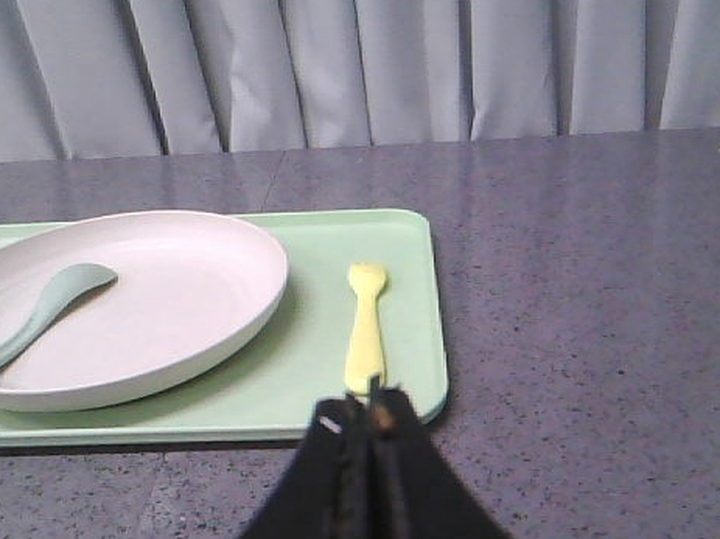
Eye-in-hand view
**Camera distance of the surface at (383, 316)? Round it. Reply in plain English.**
Roughly 48 centimetres.

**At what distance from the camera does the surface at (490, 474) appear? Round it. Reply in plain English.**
About 35 centimetres.

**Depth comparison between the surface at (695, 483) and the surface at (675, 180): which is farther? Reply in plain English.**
The surface at (675, 180) lies farther out.

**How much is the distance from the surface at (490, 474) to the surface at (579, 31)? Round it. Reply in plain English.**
It comes to 52 centimetres.

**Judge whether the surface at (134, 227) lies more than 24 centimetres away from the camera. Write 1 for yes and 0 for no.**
1

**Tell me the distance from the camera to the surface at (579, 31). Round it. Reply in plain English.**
That's 73 centimetres.

